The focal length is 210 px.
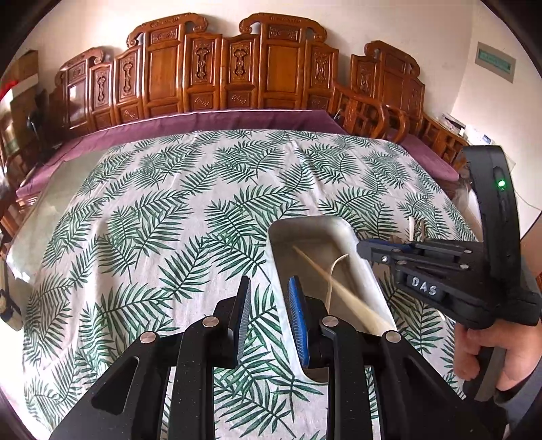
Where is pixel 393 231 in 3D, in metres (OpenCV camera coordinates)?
(0.245, 0.002, 0.365)

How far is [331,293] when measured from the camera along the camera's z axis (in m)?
0.27

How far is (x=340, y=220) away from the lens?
292 mm

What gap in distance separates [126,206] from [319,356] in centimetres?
42.6

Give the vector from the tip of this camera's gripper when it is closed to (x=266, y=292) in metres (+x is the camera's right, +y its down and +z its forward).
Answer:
(-0.006, 0.047, 0.138)

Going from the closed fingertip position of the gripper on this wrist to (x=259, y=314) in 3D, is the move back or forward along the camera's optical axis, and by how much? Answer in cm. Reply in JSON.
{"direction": "forward", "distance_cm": 11.7}

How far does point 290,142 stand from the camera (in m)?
0.55

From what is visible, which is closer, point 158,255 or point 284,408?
point 284,408

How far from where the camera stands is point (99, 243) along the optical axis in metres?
0.28

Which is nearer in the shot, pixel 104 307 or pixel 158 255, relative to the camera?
pixel 104 307

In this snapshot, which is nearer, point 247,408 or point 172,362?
point 172,362

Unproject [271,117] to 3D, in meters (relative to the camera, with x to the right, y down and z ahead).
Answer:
(0.005, -0.575, 0.956)

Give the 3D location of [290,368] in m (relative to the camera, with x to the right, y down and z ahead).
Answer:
(0.023, 0.161, 0.205)

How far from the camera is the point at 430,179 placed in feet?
1.81

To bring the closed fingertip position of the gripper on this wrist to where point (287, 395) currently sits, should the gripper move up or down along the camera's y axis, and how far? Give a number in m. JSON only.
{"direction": "down", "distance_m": 0.153}

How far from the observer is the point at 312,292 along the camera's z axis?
0.27m

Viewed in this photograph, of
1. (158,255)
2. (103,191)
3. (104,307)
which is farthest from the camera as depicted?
(103,191)

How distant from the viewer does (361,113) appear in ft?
2.70

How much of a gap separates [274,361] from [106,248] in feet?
1.05

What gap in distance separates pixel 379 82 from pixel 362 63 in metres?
0.18

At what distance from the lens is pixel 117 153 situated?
0.48 metres

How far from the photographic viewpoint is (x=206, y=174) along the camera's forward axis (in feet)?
1.39

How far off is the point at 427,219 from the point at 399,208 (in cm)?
9.1

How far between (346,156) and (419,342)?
493 millimetres

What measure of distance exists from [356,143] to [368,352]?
0.69 metres

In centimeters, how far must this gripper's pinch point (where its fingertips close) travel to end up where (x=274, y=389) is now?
15.6

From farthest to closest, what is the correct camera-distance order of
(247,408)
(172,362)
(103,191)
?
(103,191)
(247,408)
(172,362)
